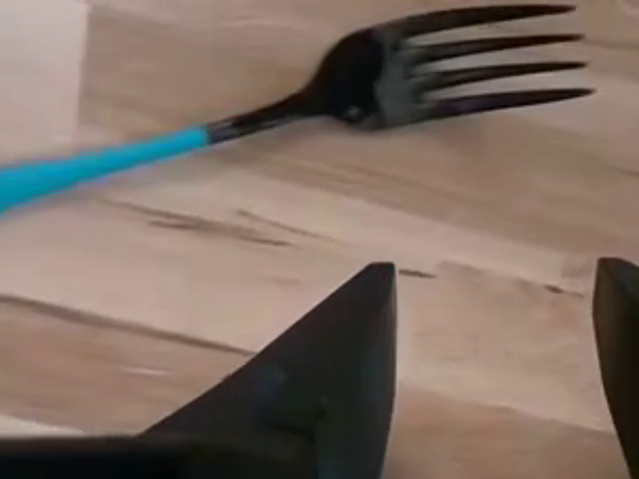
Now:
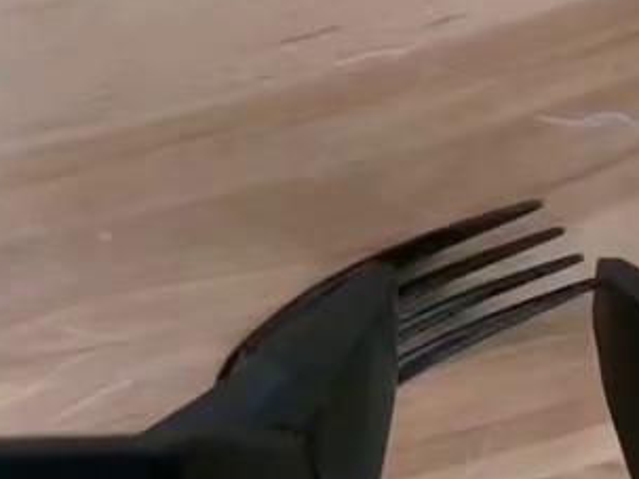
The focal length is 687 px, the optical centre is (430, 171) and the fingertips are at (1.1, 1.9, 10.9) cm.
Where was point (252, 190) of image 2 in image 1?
out of view
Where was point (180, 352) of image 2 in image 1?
[313, 21]
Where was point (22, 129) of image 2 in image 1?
out of view
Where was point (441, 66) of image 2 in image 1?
out of view
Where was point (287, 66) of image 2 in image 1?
out of view
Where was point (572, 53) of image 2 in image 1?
out of view
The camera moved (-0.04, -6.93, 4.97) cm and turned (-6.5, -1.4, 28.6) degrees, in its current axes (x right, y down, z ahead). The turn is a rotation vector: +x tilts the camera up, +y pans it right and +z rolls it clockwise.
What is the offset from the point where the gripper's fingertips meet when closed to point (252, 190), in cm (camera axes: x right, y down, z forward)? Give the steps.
In image 1: out of view, so can't triangulate
Depth by eye ~ 10.6 cm
Right of the camera = (x - centre x) * depth / focal length = (252 - 430) * 10.6 / 687 = -2.7 cm
Down from the camera = (y - centre y) * depth / focal length = (190 - 171) * 10.6 / 687 = 0.3 cm
Offset = (right, down, depth) - fingertips = (-2.7, 0.3, 10.6) - (1.1, 1.9, 10.9) = (-3.8, -1.6, -0.3) cm
Between the fingers? maybe
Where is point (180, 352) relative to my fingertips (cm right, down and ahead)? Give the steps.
In image 1: (313, 21)
Lens distortion: small
Corrected for the turn = (313, 21) rotated by (6.5, 1.4, -28.6) degrees = (249, 14)
Parallax in y = 14 - 352 = -338 px
Pixels from centre = 14 - 171 = -157 px
Depth = (focal length * move down - pixels from centre * move ahead) / parallax = (687 * (-6.93) - (-157) * 4.97) / (-338) = (-4760.91 - (-780.29)) / (-338) = -3980.62 / (-338) = 11.8 cm
Right of the camera = (x - centre x) * depth / focal length = (180 - 430) * 11.8 / 687 = -4.3 cm
Down from the camera = (y - centre y) * depth / focal length = (352 - 171) * 11.8 / 687 = 3.1 cm
Offset = (right, down, depth) - fingertips = (-4.3, 3.1, 11.8) - (1.1, 1.9, 10.9) = (-5.4, 1.2, 0.9) cm
Between the fingers? no
